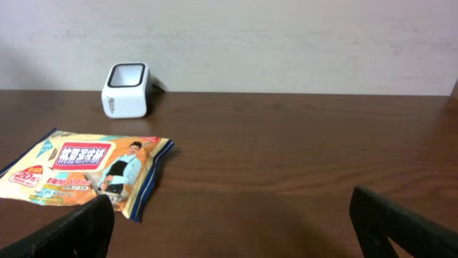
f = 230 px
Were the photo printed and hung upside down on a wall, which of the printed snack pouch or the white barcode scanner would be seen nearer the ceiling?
the printed snack pouch

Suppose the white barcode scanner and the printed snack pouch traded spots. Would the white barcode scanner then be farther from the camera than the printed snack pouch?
no

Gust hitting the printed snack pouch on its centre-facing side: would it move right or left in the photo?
left

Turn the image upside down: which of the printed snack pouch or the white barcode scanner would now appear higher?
the printed snack pouch

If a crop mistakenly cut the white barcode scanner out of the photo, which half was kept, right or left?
right

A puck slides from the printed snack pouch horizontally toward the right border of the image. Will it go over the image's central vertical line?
yes

